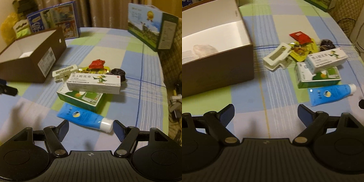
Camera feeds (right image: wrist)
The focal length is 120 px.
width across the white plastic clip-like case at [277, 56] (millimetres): 53
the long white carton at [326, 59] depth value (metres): 0.25
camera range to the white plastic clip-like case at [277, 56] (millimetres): 297
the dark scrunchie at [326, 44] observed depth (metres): 0.32
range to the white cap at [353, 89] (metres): 0.25
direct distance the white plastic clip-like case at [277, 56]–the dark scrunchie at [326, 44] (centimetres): 17
